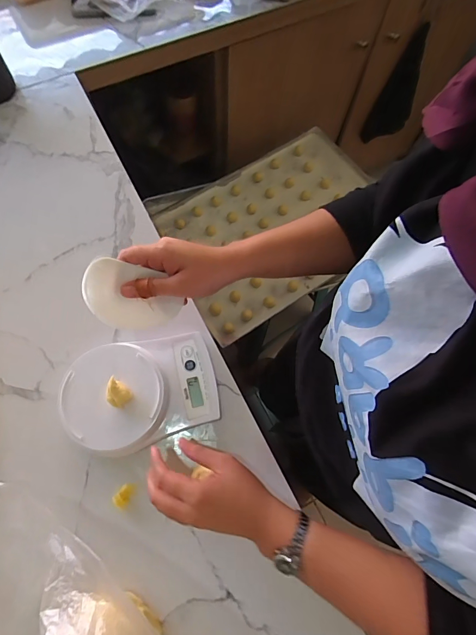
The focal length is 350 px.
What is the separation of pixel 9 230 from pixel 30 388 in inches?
9.75

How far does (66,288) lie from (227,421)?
0.302 metres

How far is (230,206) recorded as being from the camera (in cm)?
94.2

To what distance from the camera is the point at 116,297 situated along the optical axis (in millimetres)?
364

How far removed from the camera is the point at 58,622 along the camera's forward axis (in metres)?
0.311

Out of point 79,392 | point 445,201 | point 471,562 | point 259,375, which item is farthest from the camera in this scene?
point 259,375

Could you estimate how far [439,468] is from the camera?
20.5 cm

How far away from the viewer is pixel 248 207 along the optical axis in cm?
94.1

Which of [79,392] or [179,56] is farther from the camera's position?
[179,56]

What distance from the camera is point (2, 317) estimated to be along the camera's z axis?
49.9cm

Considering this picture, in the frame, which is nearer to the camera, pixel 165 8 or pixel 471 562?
pixel 471 562

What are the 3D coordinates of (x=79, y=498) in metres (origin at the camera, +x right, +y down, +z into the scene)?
(-0.191, 0.218, 0.427)

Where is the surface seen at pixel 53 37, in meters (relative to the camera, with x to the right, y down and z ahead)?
(-0.392, -0.596, 0.754)

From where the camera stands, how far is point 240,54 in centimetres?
77.0

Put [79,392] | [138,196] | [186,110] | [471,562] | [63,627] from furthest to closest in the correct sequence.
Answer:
[186,110] → [138,196] → [79,392] → [63,627] → [471,562]

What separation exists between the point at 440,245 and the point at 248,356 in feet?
3.437

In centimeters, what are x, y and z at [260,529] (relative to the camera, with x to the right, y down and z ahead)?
(2.2, 20.5, 34.3)

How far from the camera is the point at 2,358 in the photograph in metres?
0.480

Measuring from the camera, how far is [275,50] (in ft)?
2.619

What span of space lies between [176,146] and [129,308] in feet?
2.844

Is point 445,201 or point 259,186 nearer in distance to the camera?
point 445,201

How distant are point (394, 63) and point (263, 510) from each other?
112.7 cm

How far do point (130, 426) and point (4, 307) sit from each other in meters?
0.263
